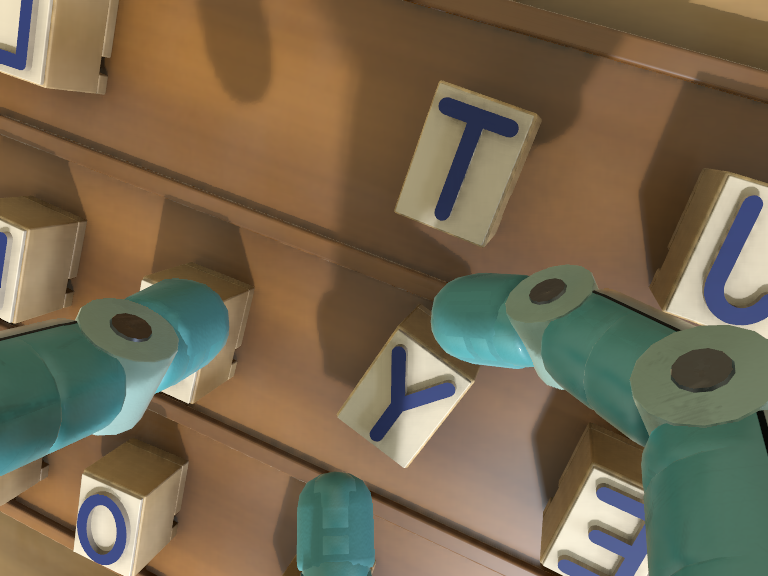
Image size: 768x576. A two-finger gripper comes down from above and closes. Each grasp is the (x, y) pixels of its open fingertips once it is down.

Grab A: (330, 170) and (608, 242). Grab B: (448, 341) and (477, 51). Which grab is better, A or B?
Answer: A

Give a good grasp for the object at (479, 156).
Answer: [[389, 131], [563, 197]]

